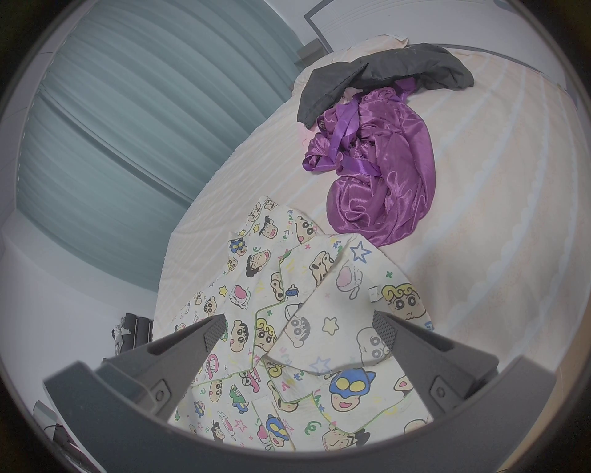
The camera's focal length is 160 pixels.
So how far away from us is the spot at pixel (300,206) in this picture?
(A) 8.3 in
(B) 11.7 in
(B)
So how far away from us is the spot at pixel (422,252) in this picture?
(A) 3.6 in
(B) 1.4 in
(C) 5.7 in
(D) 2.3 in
(C)
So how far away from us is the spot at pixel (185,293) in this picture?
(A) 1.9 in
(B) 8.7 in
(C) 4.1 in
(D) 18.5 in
(D)
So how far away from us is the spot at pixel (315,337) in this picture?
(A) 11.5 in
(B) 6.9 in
(B)
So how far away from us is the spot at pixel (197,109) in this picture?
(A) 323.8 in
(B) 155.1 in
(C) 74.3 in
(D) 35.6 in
(D)
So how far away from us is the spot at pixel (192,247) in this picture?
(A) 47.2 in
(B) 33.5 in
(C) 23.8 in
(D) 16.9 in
(C)
